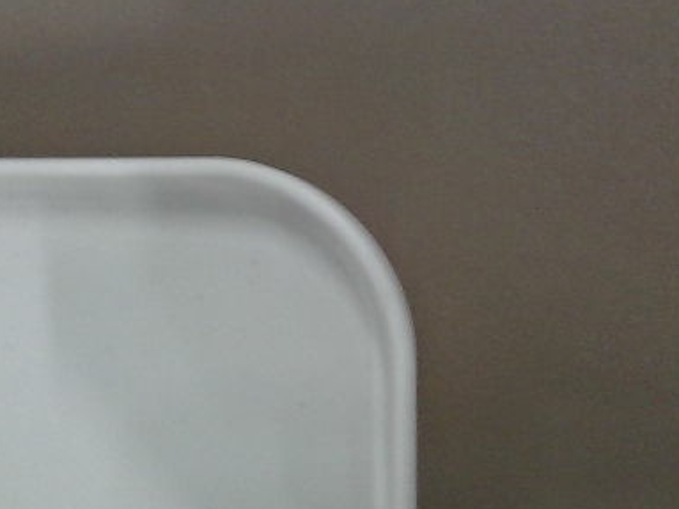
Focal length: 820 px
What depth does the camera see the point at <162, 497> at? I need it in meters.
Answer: 0.204 m
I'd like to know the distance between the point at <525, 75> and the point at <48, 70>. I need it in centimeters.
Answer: 12.2 cm
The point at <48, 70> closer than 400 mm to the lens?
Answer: Yes
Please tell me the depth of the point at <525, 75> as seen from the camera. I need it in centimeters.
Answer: 17.9 cm
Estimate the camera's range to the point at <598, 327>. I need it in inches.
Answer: 7.2 in
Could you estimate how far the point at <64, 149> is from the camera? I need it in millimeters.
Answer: 215 mm
